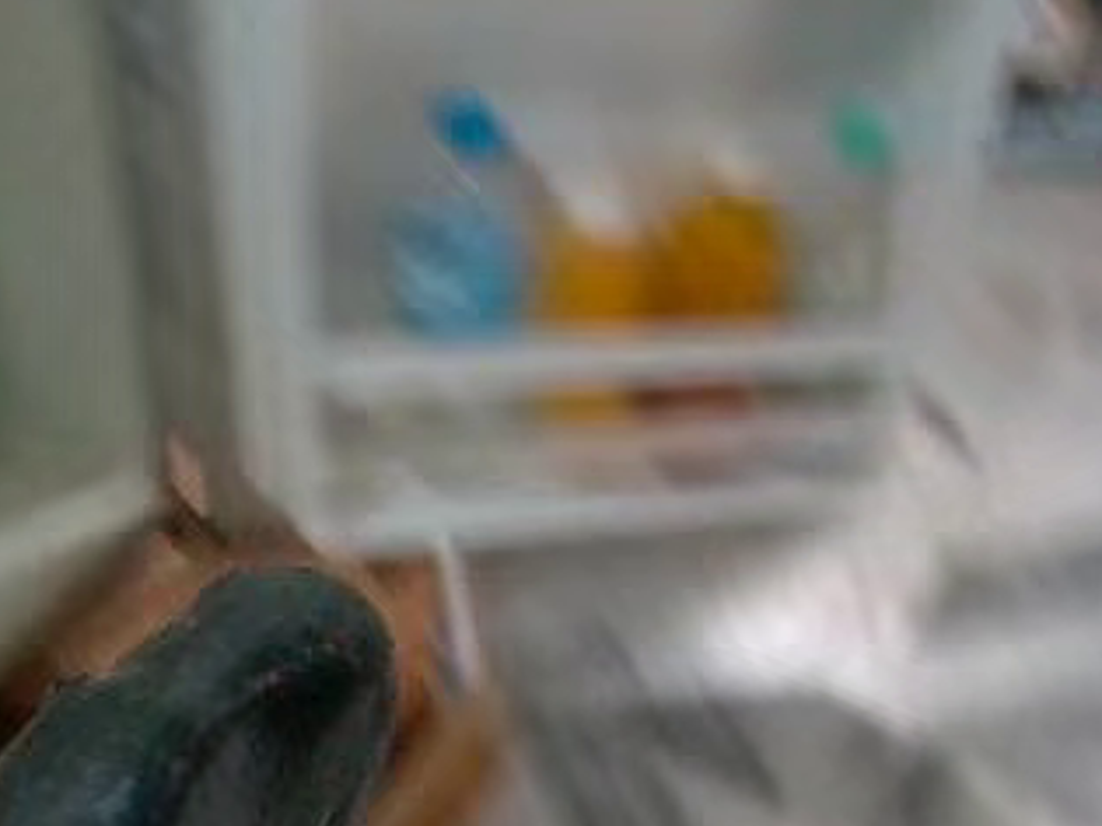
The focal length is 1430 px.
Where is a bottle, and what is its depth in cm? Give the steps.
Location: (460, 239)
Edges: (461, 92), (461, 337)
Size in the image = 337 − 92 = 245 px
Physical size ≈ 12.6 cm
Distance from the camera = focal length × physical size / size in the image = 1430 × 12.6 / 245 = 73.5 cm
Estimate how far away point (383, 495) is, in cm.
79.6
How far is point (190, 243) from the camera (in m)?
0.72
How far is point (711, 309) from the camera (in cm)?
83.4
